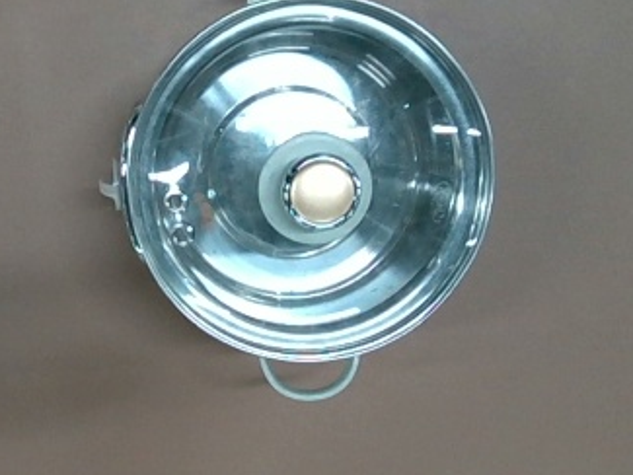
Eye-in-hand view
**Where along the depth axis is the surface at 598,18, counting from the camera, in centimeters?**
~65 cm

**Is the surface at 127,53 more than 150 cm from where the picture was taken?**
No

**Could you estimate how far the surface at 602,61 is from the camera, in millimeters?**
~655 mm

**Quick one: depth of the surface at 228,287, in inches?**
~22 in

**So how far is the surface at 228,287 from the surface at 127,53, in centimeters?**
~21 cm

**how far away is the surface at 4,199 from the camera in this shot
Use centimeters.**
~59 cm

